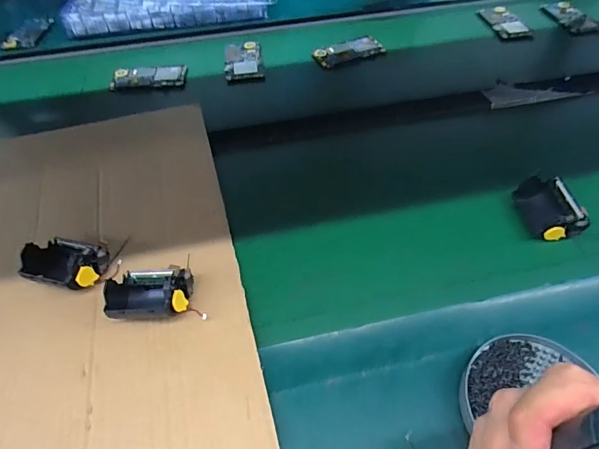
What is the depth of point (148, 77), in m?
0.69
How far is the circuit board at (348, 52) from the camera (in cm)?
73.0
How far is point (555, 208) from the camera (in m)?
0.45
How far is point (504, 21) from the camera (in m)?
0.78
